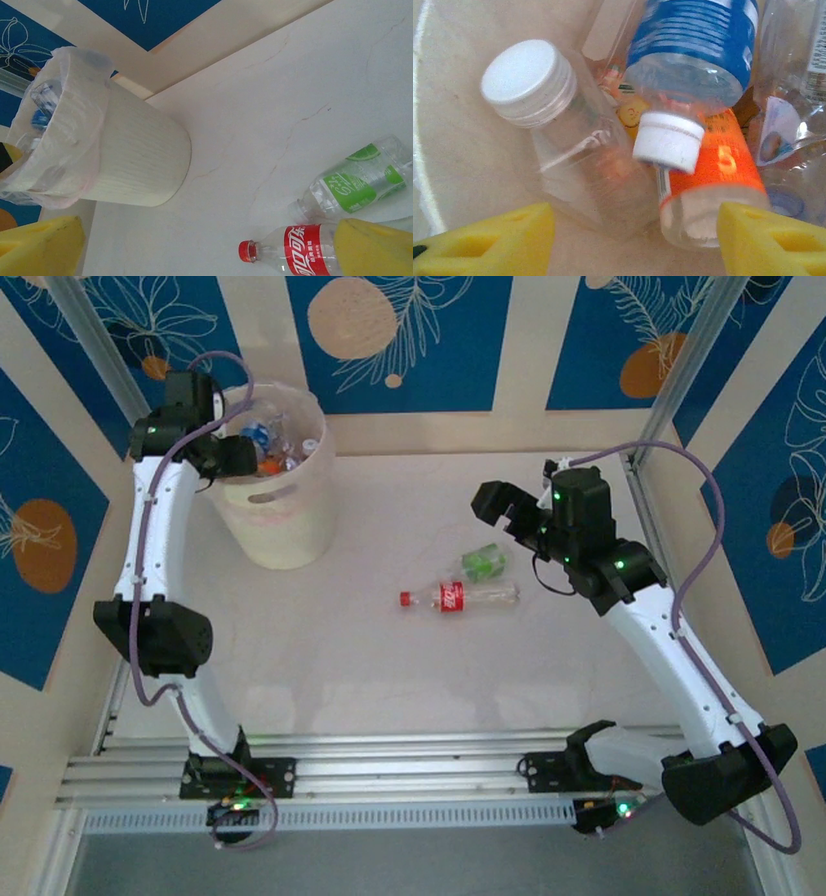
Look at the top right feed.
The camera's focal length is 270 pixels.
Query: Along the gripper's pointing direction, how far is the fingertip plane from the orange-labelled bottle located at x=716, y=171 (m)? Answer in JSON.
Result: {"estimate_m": 0.037}
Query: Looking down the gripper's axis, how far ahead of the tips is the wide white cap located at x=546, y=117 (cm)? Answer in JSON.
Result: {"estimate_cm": 4.0}
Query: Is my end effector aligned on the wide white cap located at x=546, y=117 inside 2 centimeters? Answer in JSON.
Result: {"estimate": false}
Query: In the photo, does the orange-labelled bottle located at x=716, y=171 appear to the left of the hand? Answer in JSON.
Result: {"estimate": false}
